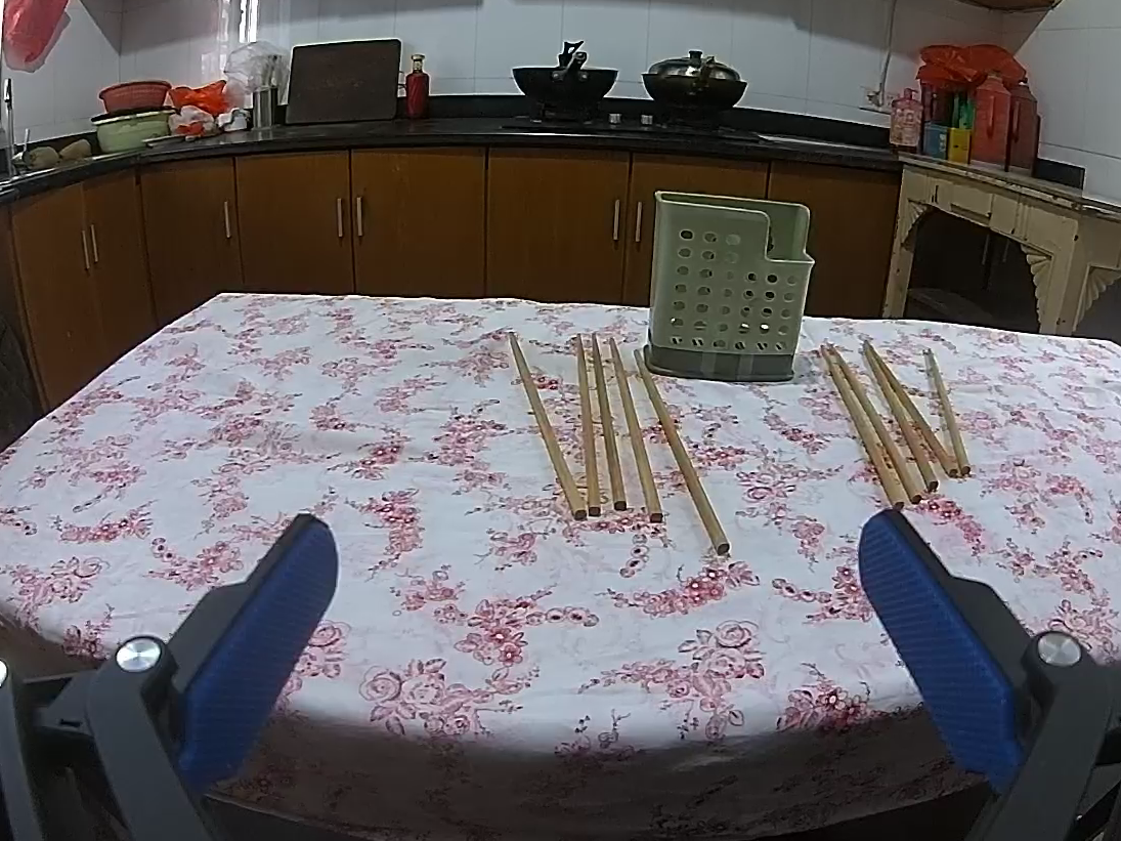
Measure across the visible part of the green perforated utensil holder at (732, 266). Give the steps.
True span ≈ 12.8 cm
Edges: (651, 282), (805, 293)
Apparent span = √((805 − 651)² + (293 − 282)²) = 154 px
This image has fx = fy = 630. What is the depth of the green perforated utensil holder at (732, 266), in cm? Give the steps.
Depth = focal length × true span / apparent span = 630 × 12.8 / 154 = 52.4 cm
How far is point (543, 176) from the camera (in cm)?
161.9
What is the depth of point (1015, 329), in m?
1.277
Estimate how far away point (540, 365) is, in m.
0.532
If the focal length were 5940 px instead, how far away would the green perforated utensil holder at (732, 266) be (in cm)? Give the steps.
Depth = focal length × true span / apparent span = 5940 × 12.8 / 154 = 493.7 cm
